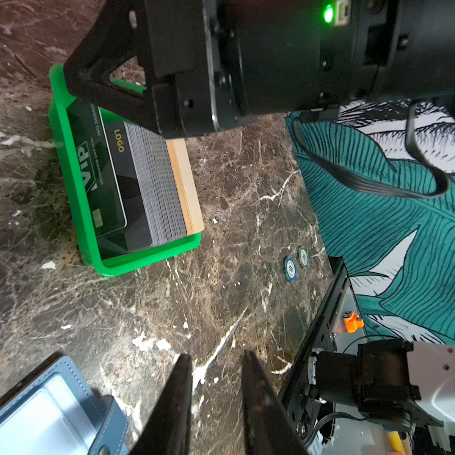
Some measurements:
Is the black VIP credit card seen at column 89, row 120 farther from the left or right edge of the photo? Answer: right
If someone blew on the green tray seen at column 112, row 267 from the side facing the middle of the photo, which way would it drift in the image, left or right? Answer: left
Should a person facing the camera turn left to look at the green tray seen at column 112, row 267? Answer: no
